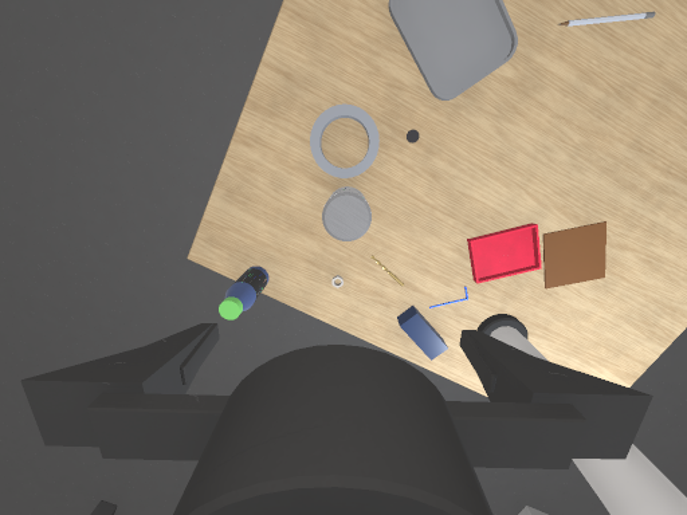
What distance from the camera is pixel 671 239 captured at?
1.701 feet

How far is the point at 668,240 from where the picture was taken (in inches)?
20.44

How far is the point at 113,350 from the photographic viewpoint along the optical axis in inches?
54.77

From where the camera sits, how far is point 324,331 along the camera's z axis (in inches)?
52.95

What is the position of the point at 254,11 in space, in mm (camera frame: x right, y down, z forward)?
(-298, -821, 1004)

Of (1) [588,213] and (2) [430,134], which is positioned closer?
(2) [430,134]

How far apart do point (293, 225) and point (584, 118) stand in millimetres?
491

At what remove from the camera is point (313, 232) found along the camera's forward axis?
1.724 ft

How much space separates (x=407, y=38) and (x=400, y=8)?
0.135ft

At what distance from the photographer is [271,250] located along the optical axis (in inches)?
21.10

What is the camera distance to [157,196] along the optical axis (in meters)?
1.185

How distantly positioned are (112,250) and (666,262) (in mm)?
1693

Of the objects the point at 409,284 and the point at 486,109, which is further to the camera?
the point at 409,284

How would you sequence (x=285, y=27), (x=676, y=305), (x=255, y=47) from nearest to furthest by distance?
(x=285, y=27) → (x=676, y=305) → (x=255, y=47)

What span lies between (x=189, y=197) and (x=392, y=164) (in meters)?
0.978

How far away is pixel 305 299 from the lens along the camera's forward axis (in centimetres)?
56.2

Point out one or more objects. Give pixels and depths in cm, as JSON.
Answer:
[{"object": "coin", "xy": [412, 136], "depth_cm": 47.6}, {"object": "can", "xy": [346, 215], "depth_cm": 39.4}, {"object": "bottle", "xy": [243, 293], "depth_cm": 44.7}, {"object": "tray", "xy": [505, 252], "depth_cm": 52.7}, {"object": "block", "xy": [421, 333], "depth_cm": 54.0}]

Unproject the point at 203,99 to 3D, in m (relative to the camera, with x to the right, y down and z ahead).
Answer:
(-0.505, -0.568, 1.083)
